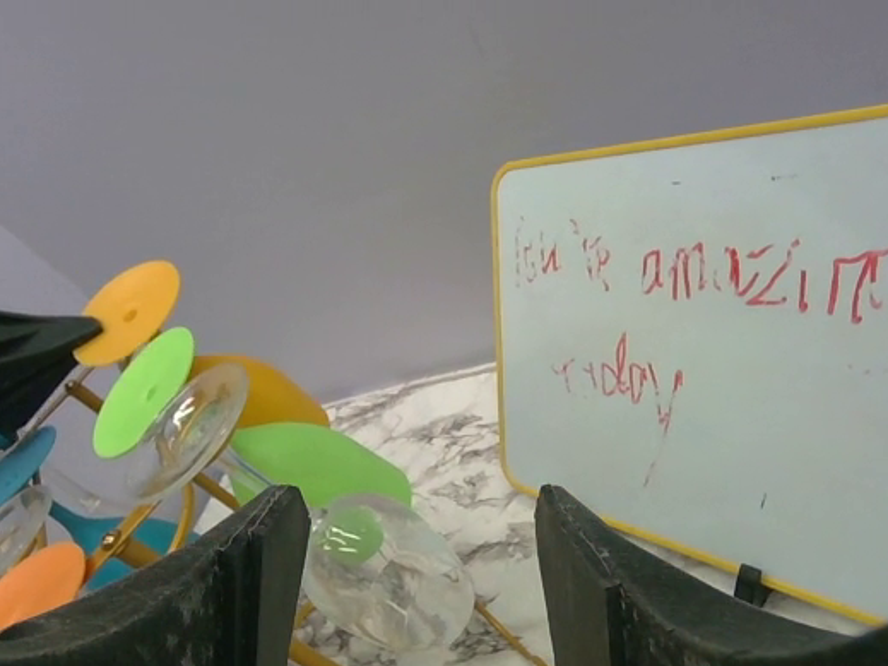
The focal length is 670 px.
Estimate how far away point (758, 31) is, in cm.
46.4
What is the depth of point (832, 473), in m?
0.383
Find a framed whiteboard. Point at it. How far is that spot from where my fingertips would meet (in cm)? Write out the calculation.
Where the fingertips would meet: at (416, 504), depth ≈ 14.9 cm
Framed whiteboard: at (740, 309), depth ≈ 40.6 cm
Forward = object depth - fingertip depth = 40.6 - 14.9 = 25.7 cm
Right of the fingertips ≈ 18.7 cm
Down from the fingertips ≈ -8.4 cm
Straight-line distance = √(forward² + right² + down²) = √(25.7² + 18.7² + (-8.4)²) = 32.9 cm
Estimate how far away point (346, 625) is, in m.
0.336
